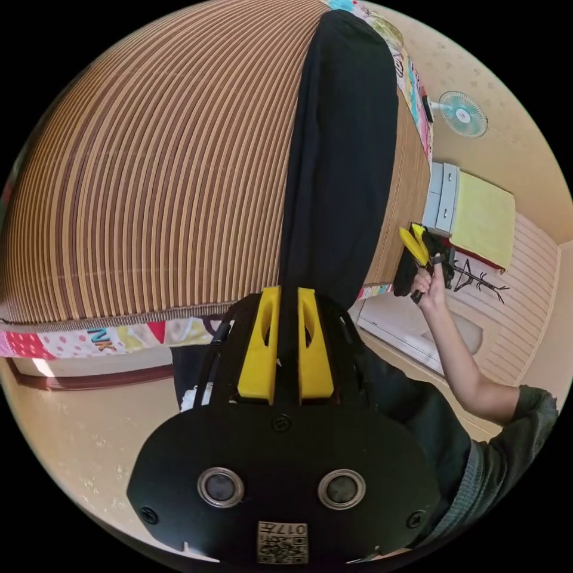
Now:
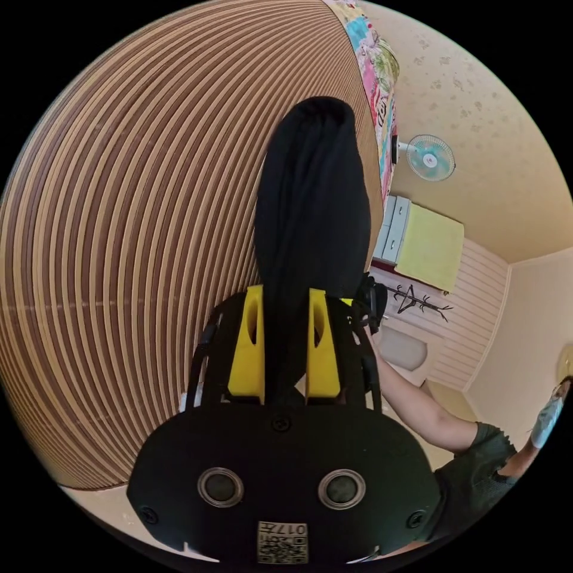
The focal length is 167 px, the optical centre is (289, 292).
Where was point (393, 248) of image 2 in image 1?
[446, 217]
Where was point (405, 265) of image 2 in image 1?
[460, 237]
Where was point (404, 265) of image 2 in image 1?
[459, 236]
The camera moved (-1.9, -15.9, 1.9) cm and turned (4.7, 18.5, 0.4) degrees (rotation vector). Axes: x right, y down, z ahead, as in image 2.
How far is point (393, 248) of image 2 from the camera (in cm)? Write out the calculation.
In image 1: (446, 217)
Lens distortion: too large to triangulate
Depth by eye ≈ 165.9 cm
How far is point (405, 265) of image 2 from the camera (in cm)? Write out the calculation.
In image 1: (460, 237)
Lens distortion: too large to triangulate
Depth by eye ≈ 167.5 cm
